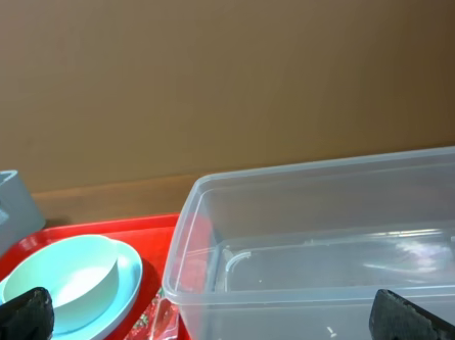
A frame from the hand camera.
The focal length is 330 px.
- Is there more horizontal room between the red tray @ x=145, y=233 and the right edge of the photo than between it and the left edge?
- Yes
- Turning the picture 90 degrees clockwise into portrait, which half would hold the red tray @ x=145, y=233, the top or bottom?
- Top
